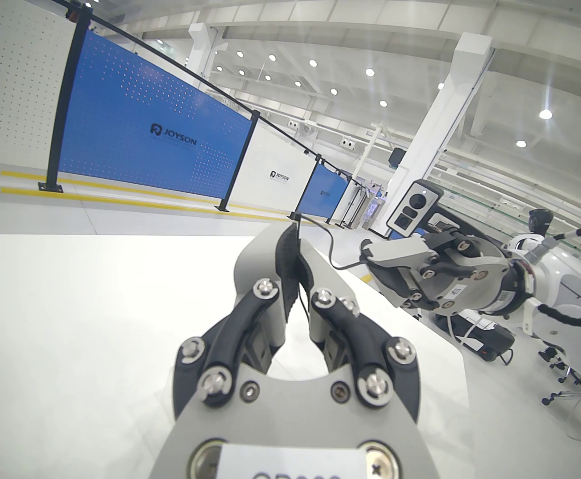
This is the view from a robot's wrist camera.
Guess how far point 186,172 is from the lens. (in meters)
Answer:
2.050 meters
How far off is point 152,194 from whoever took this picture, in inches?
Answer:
81.1 inches
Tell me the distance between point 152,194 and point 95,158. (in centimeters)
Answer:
58.0 centimeters
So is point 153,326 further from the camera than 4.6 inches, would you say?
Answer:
Yes
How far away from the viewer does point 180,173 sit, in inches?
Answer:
79.5 inches
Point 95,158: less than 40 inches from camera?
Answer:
No
